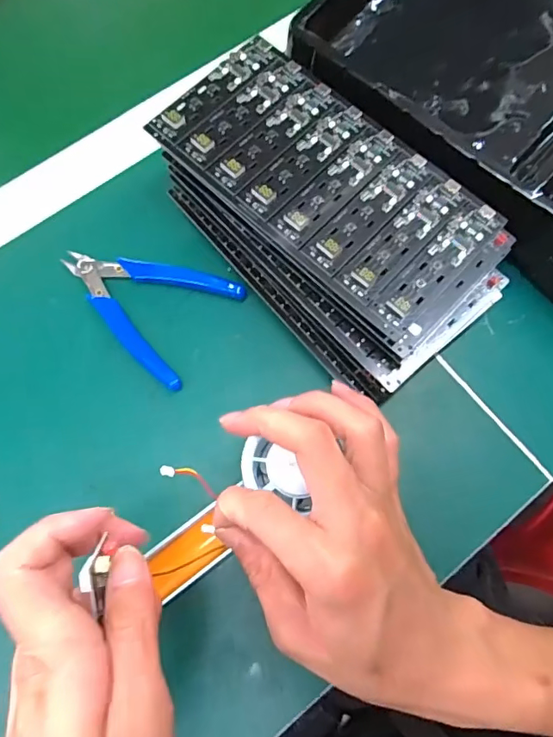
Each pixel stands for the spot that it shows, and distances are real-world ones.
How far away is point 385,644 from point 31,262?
314mm

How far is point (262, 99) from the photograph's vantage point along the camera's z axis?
31.0 cm

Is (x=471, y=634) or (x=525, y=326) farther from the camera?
(x=525, y=326)

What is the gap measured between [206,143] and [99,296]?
12.0cm

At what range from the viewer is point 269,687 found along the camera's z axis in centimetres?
27.6

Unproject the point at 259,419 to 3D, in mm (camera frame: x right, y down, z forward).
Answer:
(-8, 24, 231)

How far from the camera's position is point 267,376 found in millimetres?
326

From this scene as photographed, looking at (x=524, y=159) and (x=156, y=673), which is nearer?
(x=156, y=673)

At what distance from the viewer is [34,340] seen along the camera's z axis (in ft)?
1.091

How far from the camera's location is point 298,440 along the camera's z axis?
8.70 inches

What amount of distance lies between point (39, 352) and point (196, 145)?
0.167 m

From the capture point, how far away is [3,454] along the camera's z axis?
31.5cm

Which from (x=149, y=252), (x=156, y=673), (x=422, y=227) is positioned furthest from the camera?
(x=149, y=252)

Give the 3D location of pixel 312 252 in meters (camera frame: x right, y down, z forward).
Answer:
(0.020, -0.065, 0.280)

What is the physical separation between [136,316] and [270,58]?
0.611 ft

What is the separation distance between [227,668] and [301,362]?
0.596 feet

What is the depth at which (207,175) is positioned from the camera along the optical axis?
296mm

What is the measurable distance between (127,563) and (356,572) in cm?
9.4

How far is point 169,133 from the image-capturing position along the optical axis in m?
0.301

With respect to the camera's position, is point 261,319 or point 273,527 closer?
point 273,527

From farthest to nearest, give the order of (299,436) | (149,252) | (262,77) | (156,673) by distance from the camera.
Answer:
1. (149,252)
2. (262,77)
3. (299,436)
4. (156,673)

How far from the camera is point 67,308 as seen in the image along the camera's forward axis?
1.100 feet

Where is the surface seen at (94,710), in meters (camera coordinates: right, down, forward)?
(-0.062, 0.116, 0.170)
